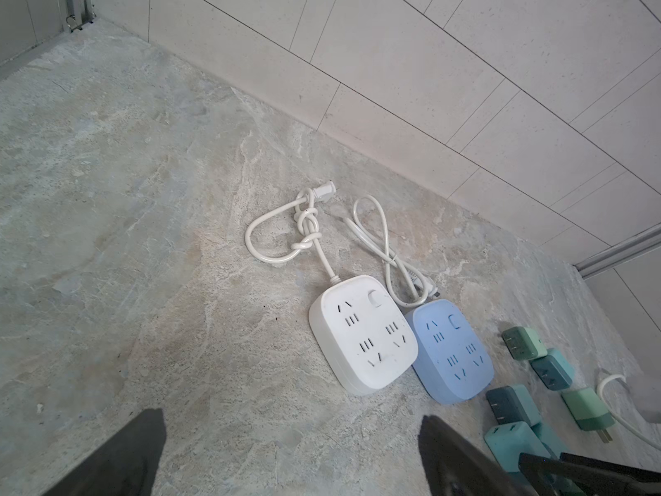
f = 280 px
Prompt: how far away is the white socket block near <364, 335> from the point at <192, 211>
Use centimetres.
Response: roughly 20.9 centimetres

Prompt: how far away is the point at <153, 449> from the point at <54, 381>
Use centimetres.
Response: roughly 14.6 centimetres

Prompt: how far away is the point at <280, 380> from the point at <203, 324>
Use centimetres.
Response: roughly 7.9 centimetres

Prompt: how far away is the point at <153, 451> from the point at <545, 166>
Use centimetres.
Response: roughly 76.4 centimetres

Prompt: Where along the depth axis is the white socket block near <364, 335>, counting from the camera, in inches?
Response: roughly 10.5 inches

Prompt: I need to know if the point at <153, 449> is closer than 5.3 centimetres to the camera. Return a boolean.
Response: false

